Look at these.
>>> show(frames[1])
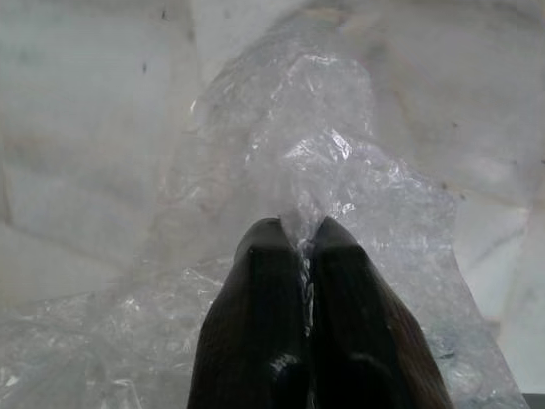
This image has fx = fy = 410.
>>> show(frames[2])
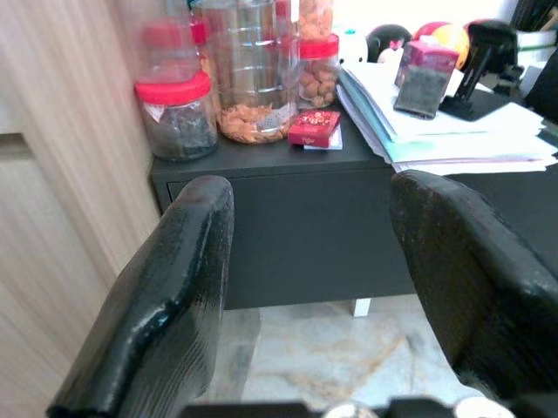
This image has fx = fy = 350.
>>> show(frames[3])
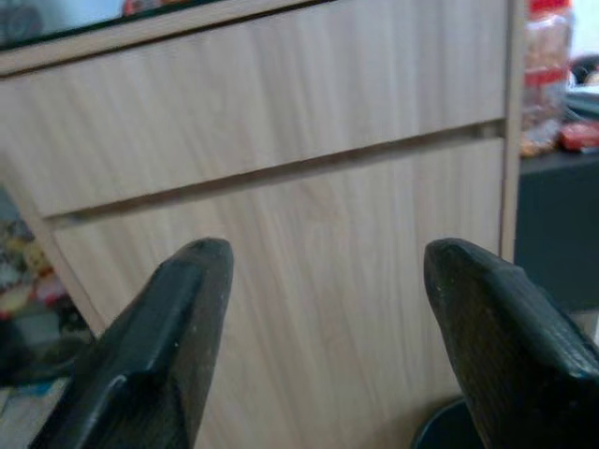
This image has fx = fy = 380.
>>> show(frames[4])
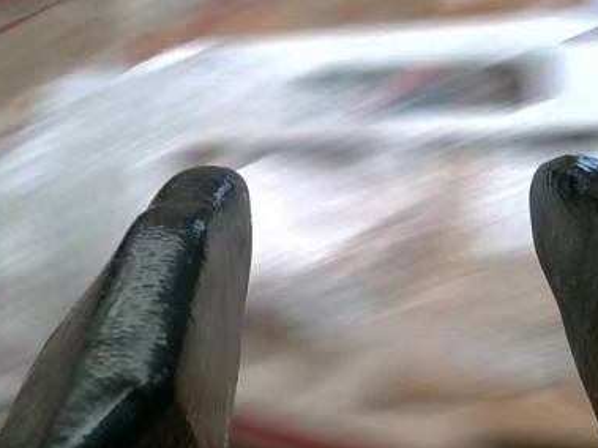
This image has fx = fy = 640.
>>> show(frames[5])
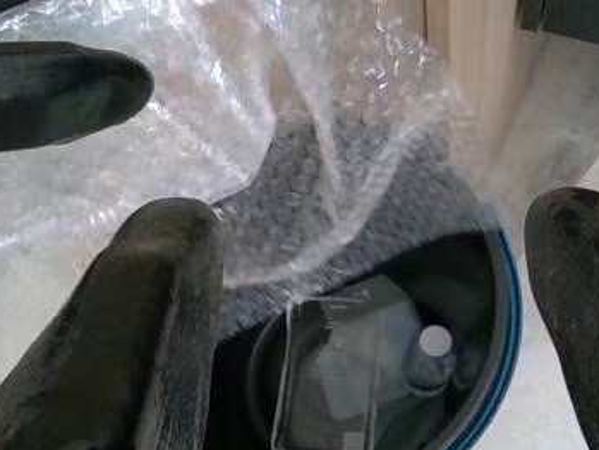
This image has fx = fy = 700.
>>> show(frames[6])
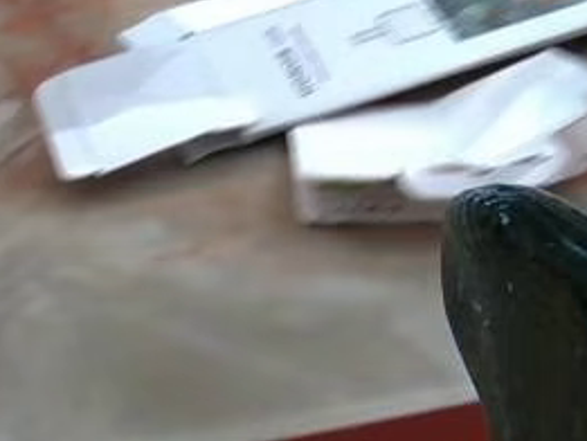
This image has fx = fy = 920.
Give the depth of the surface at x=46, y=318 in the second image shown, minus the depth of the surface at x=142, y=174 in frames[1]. -22.7 centimetres
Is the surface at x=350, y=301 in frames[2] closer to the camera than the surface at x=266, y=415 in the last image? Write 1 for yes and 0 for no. 0
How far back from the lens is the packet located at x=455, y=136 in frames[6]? 31.8 centimetres
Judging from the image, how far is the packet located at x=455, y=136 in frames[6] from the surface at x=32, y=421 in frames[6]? 16.8 centimetres
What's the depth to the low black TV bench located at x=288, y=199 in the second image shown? 52.9 centimetres
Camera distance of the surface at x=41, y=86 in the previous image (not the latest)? 17.7 centimetres
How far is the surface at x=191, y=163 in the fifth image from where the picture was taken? 24.9 centimetres
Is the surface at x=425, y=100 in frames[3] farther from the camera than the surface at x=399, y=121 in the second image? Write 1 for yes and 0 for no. 0
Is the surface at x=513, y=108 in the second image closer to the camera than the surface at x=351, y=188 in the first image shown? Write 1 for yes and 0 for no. 0
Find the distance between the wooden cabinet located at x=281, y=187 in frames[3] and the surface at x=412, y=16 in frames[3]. 21.3 centimetres
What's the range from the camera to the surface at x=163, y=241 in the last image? 30.2 centimetres
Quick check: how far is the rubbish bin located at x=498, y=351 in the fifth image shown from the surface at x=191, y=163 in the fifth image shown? 29.8 centimetres
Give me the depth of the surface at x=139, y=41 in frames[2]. 44.6 centimetres
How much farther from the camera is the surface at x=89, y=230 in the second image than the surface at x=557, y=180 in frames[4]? 24.9 centimetres
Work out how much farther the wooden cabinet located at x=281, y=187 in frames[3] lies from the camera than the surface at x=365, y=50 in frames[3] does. 6.3 centimetres
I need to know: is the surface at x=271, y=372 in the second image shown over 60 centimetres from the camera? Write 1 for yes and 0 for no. 1
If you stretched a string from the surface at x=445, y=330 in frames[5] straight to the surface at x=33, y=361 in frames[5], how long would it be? 54.0 centimetres
